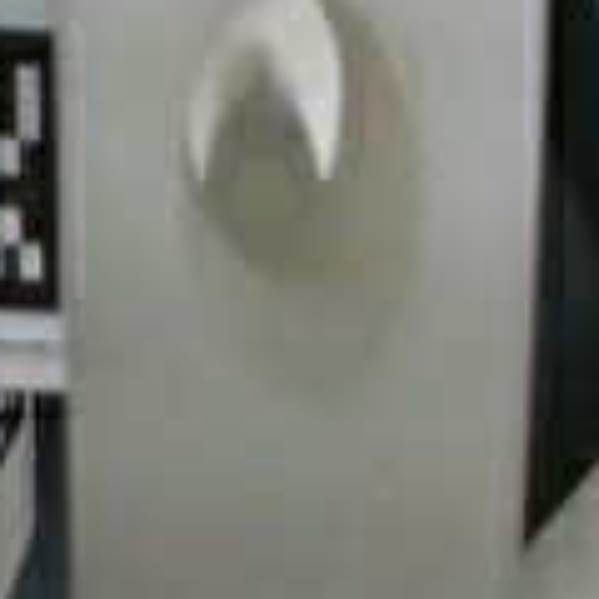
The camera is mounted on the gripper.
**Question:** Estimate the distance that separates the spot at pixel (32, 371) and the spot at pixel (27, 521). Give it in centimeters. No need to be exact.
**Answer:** That's roughly 11 cm.

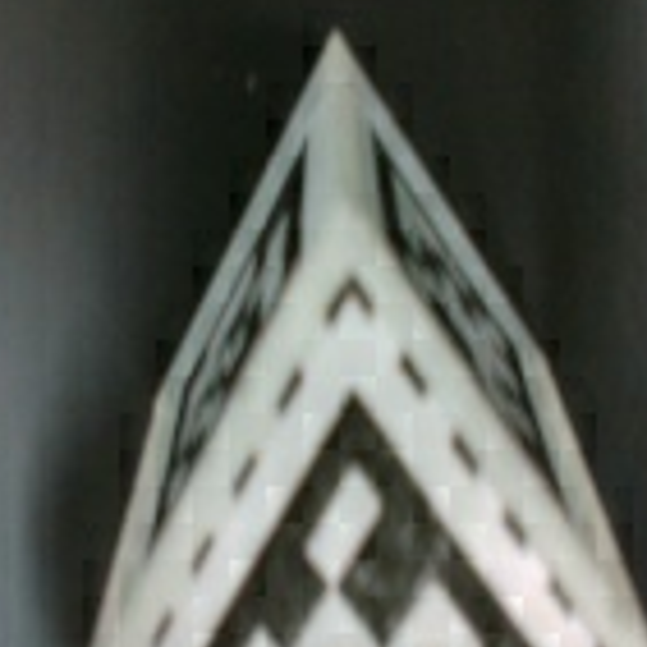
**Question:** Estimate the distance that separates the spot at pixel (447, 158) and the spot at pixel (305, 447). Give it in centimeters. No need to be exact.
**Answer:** That's roughly 3 cm.

